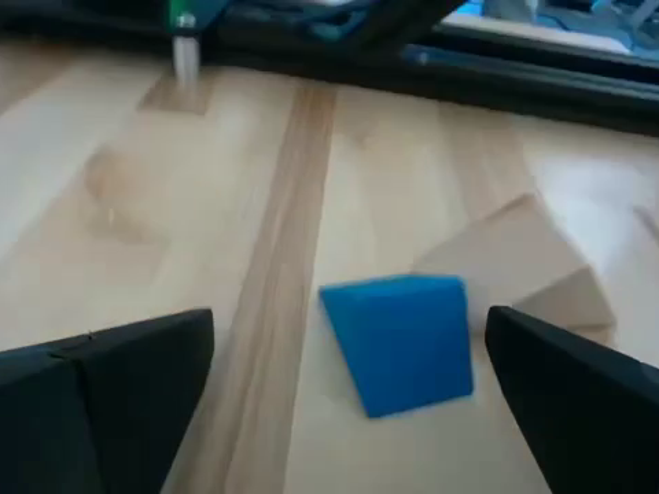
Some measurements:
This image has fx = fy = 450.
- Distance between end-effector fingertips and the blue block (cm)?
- 1.3 centimetres
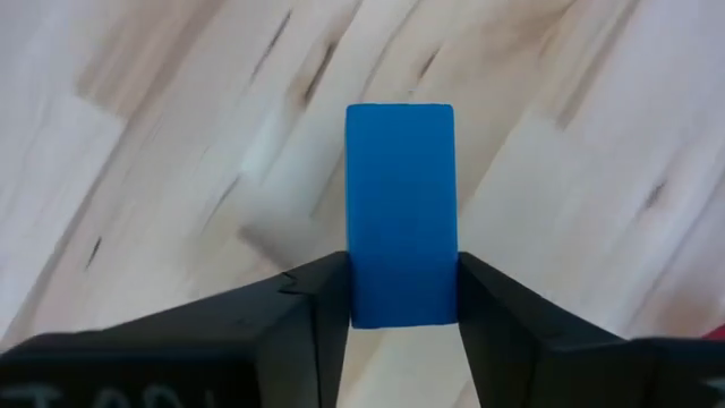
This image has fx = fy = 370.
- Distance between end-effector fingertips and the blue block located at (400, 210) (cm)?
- 2.0 centimetres
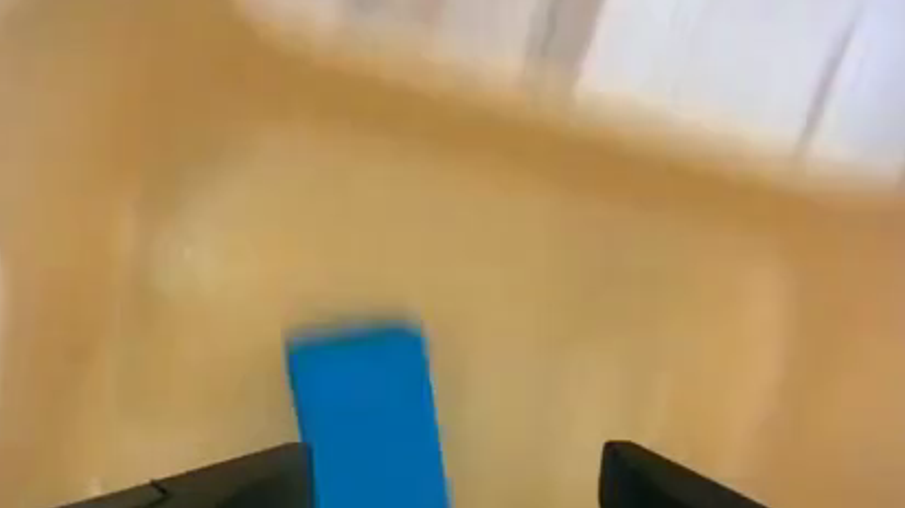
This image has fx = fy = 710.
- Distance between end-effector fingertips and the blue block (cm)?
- 5.6 centimetres
